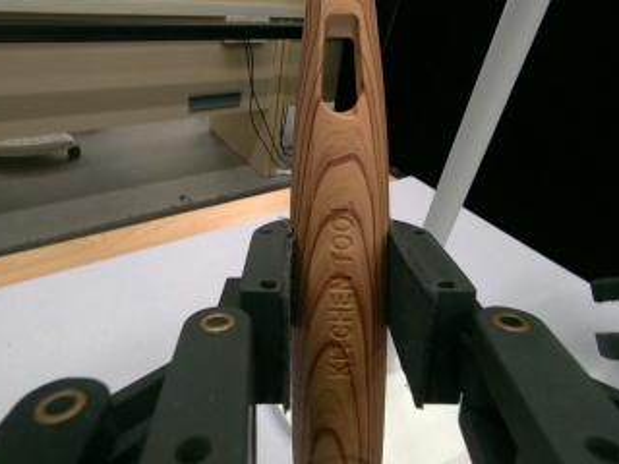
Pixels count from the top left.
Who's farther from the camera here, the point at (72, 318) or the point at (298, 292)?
The point at (72, 318).
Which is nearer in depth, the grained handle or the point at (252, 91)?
The grained handle.
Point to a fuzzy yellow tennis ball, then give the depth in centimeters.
I can't answer that: there isn't a fuzzy yellow tennis ball in the photo.
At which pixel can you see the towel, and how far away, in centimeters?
No towel in view, so I can't say.
